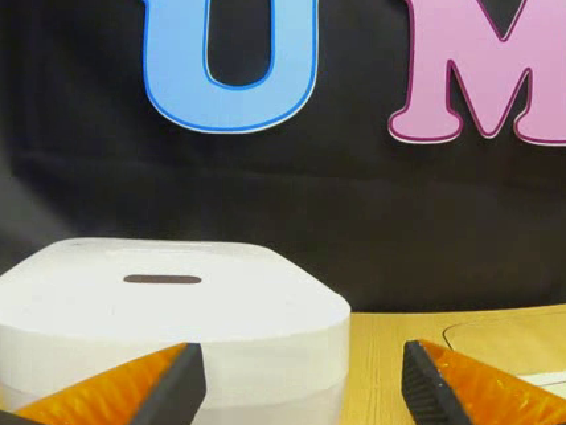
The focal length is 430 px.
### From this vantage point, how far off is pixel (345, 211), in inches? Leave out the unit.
25.9

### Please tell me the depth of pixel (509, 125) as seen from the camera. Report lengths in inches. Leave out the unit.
22.7

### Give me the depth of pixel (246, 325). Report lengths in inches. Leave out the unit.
8.3

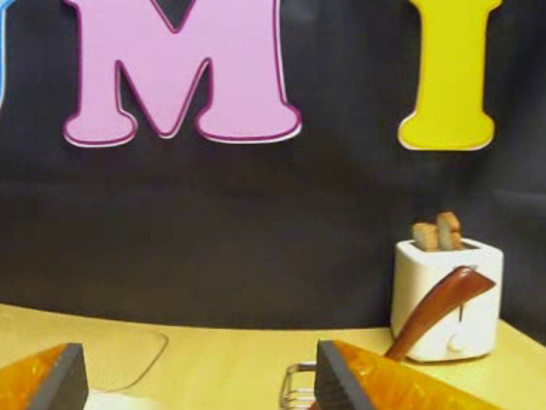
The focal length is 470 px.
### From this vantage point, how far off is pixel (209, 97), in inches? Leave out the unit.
25.7

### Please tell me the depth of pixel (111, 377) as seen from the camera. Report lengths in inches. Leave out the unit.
20.3

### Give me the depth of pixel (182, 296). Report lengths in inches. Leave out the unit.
29.5

